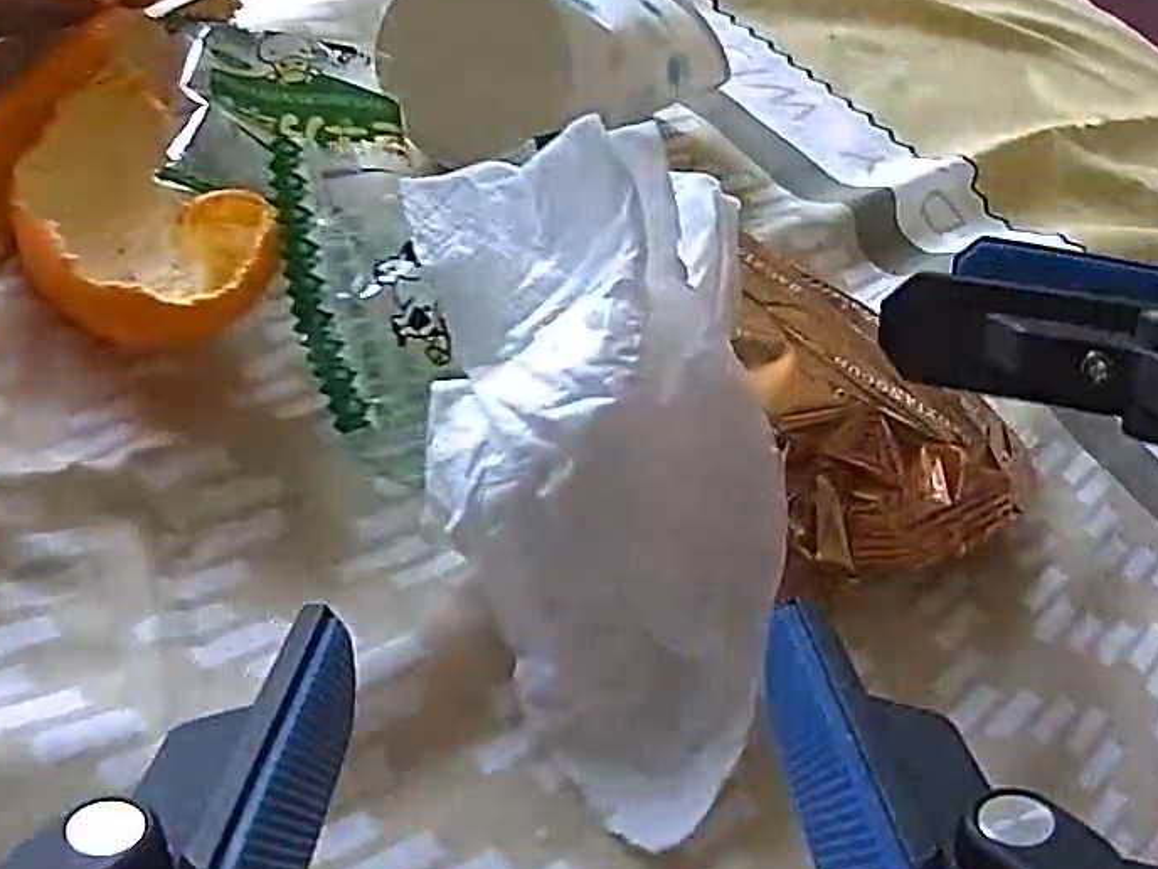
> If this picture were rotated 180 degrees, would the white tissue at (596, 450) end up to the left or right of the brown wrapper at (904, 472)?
right
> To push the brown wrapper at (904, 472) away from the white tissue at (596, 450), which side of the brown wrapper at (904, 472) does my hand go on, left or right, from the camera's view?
left
